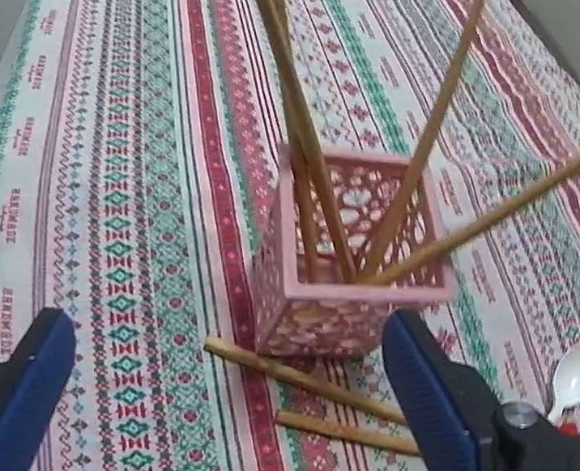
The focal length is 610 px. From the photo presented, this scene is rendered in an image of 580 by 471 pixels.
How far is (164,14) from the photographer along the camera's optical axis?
41.9 centimetres

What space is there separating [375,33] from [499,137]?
0.159 m

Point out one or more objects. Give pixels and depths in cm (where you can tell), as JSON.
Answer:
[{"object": "pink holder", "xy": [354, 277]}, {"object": "striped worktop", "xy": [120, 130], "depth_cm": 33.9}]

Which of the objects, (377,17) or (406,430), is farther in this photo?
(377,17)

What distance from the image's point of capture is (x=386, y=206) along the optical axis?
0.254m

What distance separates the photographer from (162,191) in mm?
317

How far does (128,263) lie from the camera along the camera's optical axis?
285 millimetres

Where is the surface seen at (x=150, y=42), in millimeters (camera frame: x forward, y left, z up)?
(394, 117, 164)

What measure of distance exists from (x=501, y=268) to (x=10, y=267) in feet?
1.076

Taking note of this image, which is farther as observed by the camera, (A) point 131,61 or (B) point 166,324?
(A) point 131,61

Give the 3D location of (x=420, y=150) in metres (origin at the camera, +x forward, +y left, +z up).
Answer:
(0.232, -0.062, 0.039)

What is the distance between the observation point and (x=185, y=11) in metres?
0.426

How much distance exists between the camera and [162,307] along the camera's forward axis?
27.6 cm

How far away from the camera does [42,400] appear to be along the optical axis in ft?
0.262

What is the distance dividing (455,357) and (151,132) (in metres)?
0.257

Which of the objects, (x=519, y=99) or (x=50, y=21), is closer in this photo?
(x=50, y=21)

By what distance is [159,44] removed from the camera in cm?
39.6

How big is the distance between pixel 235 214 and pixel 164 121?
0.304ft
